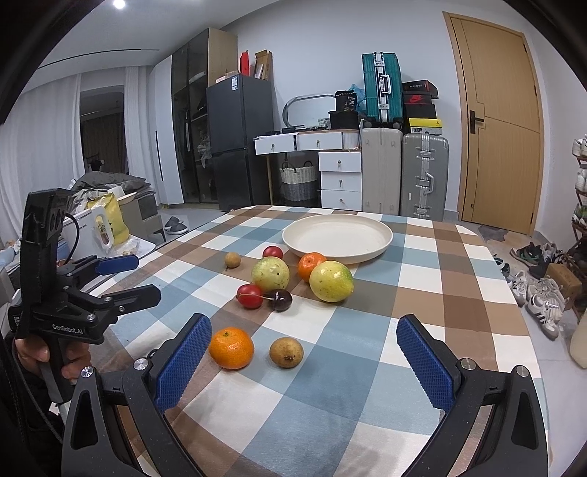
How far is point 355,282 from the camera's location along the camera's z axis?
0.302 meters

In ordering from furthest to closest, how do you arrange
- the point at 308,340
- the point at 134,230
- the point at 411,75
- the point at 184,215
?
1. the point at 184,215
2. the point at 411,75
3. the point at 134,230
4. the point at 308,340

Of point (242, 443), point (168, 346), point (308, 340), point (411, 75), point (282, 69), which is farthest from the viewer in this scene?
point (282, 69)

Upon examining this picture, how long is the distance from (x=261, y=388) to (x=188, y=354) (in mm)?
114

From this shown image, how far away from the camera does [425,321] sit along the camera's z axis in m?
0.218

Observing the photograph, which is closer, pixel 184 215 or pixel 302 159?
pixel 302 159

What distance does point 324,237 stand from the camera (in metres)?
0.433

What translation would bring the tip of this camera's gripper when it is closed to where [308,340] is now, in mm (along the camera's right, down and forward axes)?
(3, 50, 87)

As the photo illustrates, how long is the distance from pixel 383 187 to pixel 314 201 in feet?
2.158

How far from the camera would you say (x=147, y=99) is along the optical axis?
2238mm

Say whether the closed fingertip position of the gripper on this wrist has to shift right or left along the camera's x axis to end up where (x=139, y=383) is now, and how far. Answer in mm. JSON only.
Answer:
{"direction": "left", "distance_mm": 56}

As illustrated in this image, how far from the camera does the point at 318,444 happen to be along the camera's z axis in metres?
0.118

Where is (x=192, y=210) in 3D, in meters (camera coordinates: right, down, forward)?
(-1.479, -0.574, 2.672)

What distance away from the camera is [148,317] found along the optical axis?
24.6 centimetres

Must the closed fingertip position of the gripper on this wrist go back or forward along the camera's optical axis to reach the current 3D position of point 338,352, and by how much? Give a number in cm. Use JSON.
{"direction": "forward", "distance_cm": 7.0}

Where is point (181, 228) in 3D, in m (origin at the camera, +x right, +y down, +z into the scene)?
(-1.149, -0.246, 1.883)

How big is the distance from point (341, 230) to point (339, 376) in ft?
1.056

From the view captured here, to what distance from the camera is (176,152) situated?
2.447 metres

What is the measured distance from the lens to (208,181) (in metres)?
2.438

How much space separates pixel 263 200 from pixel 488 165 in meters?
2.246

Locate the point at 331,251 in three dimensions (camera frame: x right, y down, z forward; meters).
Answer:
(0.047, -0.005, 0.380)

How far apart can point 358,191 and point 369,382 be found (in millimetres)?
1666

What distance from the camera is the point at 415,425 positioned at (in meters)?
0.119

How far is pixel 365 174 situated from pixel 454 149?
3.063 feet

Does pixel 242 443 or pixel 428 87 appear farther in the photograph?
pixel 428 87

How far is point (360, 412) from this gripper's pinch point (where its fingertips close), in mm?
97

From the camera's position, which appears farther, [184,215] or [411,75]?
[184,215]
